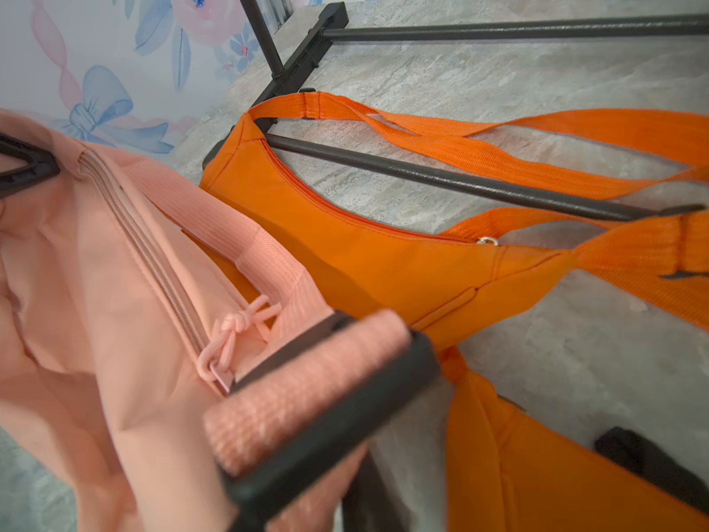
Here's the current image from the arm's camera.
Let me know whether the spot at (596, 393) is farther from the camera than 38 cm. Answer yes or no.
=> no
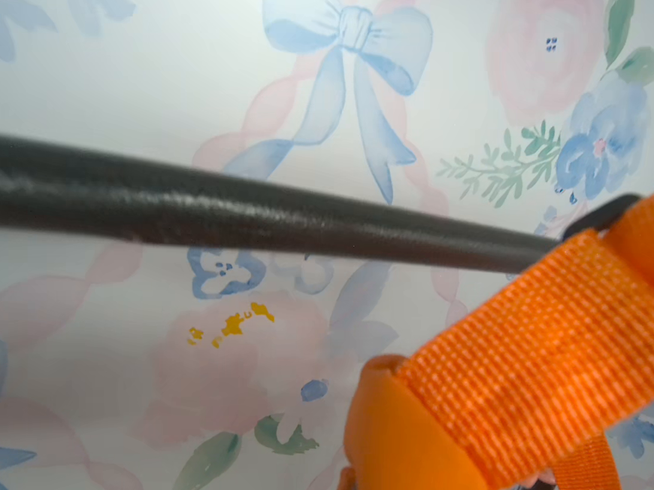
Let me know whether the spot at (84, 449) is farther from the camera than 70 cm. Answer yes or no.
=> no
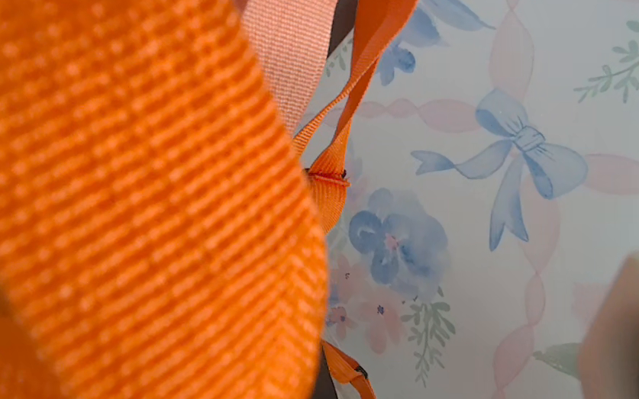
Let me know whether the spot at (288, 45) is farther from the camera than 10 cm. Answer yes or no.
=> yes
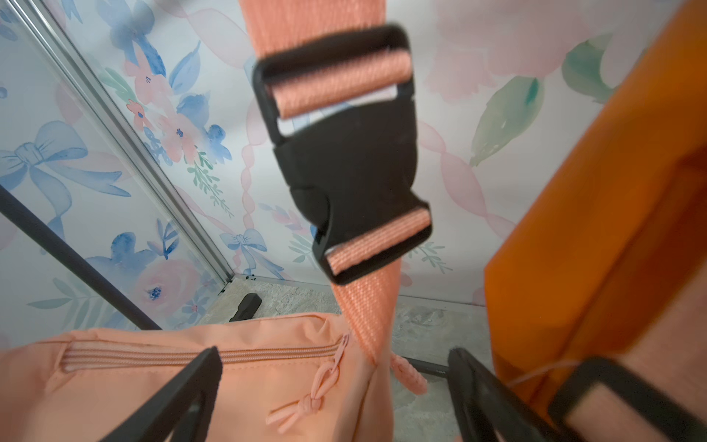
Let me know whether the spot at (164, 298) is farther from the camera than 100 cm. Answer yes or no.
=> no
